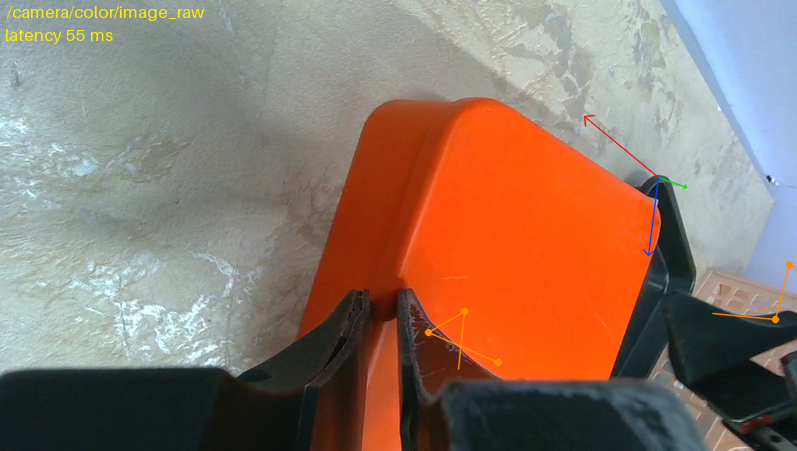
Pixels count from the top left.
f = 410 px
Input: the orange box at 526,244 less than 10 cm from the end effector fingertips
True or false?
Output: true
